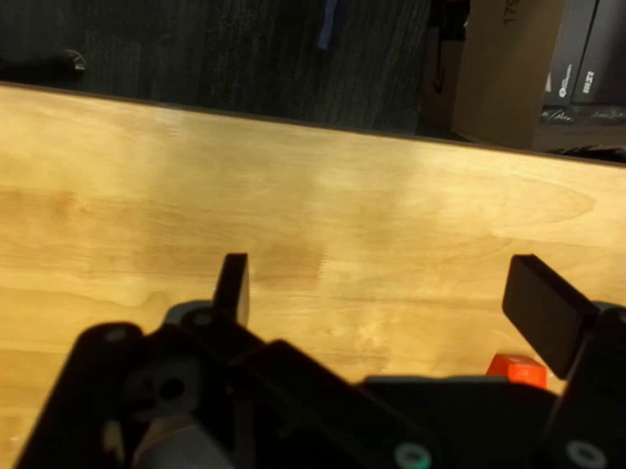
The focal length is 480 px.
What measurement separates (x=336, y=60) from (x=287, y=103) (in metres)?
0.15

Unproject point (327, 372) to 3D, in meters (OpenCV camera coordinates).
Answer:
(0.003, 0.026, 0.089)

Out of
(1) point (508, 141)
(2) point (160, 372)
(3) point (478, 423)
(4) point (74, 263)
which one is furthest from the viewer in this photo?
(1) point (508, 141)

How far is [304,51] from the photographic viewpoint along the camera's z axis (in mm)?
1095

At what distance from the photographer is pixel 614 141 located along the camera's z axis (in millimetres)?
948

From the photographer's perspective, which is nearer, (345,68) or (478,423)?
(478,423)

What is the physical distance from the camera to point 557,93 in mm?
1020

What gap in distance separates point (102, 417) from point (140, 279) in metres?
0.34

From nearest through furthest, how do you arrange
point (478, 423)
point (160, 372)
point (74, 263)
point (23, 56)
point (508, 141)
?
1. point (478, 423)
2. point (160, 372)
3. point (74, 263)
4. point (508, 141)
5. point (23, 56)

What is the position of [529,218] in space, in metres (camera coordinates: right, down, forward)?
(0.184, -0.014, 0.415)

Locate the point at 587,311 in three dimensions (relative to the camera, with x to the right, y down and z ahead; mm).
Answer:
(72, 20, 128)

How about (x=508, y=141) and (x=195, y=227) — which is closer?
(x=195, y=227)

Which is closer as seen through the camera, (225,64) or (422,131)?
(225,64)

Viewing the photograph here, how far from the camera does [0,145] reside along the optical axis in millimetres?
347

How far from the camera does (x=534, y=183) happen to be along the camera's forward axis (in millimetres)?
404

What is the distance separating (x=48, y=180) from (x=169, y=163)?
0.09m

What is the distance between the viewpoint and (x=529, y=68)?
2.656 ft

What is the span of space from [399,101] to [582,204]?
815mm

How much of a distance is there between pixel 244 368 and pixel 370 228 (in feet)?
1.05

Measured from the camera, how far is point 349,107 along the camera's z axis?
3.812 ft

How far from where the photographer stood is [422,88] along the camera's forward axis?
116.9cm

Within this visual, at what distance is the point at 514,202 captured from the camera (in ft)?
1.34

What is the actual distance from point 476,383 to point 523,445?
17mm
